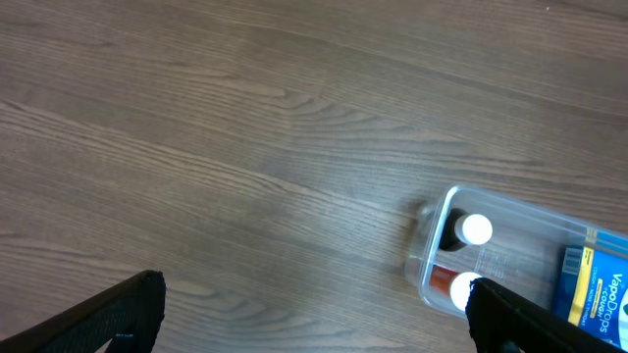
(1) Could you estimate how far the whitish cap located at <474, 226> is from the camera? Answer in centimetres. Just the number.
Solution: 31.5
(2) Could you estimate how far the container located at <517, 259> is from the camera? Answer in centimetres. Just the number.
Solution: 42.3
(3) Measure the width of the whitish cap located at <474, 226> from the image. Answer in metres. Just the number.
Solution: 0.039
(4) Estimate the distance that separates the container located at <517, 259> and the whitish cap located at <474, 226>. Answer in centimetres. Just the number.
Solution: 16.8
